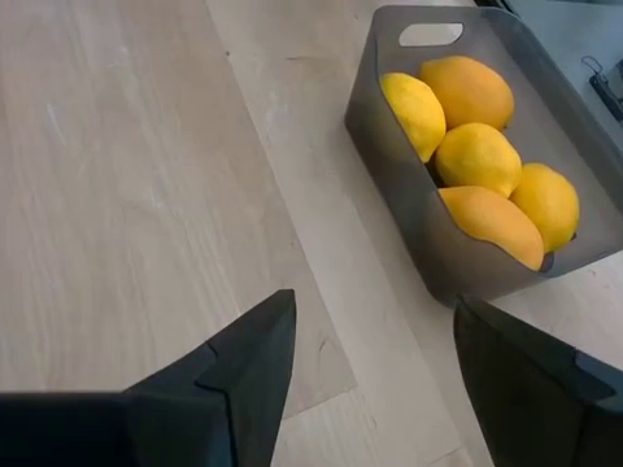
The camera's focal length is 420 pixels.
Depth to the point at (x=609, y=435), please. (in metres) 0.052 m
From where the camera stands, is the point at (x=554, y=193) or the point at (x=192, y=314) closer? The point at (x=192, y=314)
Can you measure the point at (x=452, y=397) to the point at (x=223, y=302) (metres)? 0.143 m
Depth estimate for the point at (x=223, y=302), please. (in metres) 0.235 m
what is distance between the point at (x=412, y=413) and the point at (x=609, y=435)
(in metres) 0.194 m
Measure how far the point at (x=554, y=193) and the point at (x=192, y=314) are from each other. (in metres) 0.237 m
